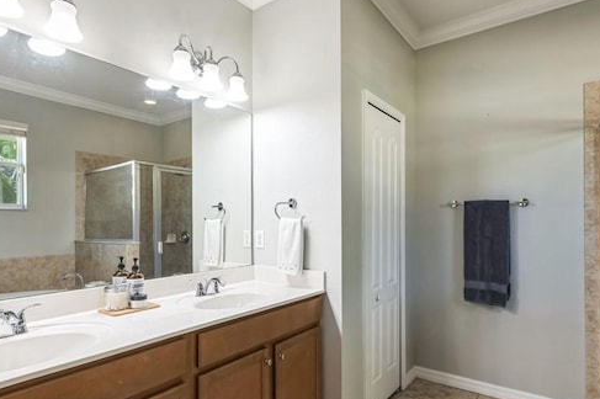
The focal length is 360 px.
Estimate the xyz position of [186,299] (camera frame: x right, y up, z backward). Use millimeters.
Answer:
(-579, -513, -1774)

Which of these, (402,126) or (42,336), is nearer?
(42,336)

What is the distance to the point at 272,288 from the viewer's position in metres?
2.07

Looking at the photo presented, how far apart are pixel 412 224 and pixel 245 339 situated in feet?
6.16

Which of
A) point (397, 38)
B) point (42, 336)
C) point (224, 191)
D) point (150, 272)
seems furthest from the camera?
point (397, 38)

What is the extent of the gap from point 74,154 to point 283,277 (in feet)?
4.24

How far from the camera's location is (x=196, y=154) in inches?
83.7

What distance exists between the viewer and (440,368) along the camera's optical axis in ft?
9.21

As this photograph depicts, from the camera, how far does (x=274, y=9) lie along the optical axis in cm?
234

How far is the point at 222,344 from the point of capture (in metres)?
1.42

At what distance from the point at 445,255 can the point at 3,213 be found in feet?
9.03

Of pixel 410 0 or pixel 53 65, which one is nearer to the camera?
pixel 53 65

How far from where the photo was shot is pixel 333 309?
200 centimetres

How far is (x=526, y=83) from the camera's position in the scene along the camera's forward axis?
102 inches

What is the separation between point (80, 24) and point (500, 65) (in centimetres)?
266

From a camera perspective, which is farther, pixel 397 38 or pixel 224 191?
pixel 397 38

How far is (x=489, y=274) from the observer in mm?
2569

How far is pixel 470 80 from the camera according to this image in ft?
9.21

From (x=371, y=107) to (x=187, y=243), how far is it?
141 cm

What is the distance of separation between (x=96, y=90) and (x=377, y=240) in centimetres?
182

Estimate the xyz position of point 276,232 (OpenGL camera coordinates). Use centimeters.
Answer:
(-15, -21, -221)

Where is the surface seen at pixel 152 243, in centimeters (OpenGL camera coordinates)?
(-78, -23, -185)

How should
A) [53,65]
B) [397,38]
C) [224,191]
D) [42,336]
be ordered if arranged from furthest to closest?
[397,38] → [224,191] → [53,65] → [42,336]
